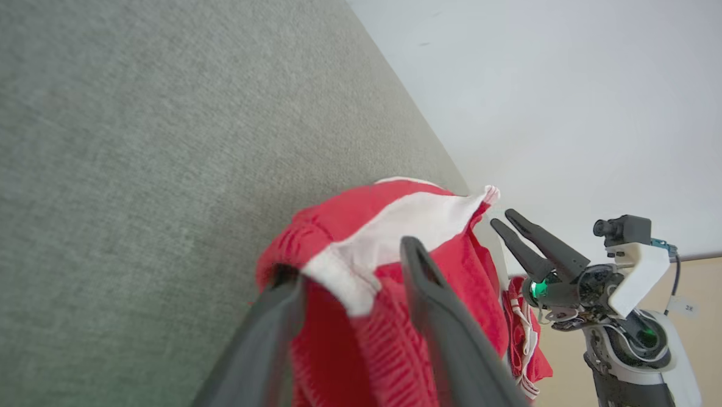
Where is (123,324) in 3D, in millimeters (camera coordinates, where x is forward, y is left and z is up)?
(77, 65, -33)

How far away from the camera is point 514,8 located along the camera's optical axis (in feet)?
1.428

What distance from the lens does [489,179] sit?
80.3 centimetres

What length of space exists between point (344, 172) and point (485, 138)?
59.3 centimetres

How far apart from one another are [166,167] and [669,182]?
1.084 metres

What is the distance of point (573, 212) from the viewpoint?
36.05 inches

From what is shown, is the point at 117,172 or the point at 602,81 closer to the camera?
the point at 117,172

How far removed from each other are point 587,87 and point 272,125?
0.638 meters

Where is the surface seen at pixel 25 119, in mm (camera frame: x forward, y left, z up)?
(67, 85, 21)

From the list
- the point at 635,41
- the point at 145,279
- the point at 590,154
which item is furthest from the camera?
the point at 590,154

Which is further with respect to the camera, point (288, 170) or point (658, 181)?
point (658, 181)

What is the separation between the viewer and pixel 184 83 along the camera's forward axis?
105 millimetres

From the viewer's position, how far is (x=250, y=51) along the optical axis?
5.33 inches

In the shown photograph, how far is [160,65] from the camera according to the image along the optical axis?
0.324 feet

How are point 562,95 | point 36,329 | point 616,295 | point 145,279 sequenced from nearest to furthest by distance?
1. point 36,329
2. point 145,279
3. point 616,295
4. point 562,95

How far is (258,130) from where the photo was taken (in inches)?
5.03

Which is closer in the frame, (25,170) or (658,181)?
(25,170)

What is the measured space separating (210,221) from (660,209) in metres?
1.172

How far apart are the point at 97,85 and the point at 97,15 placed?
0.081ft

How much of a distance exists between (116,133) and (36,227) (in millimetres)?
33

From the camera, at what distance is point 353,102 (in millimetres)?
203

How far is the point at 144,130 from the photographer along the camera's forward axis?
0.296 ft

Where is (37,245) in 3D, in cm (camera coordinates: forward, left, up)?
(6.5, 7.8, -1.0)
